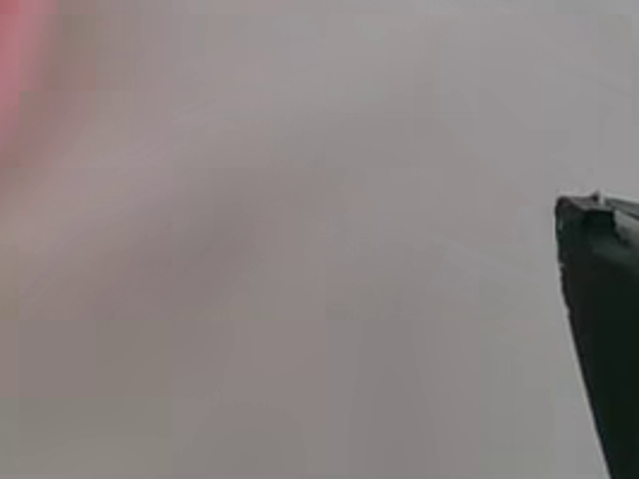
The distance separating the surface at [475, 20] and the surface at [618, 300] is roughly 0.215 m.
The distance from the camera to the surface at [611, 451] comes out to 0.099 m.
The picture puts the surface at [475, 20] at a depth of 0.296 m.
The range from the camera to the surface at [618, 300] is 0.095 m.
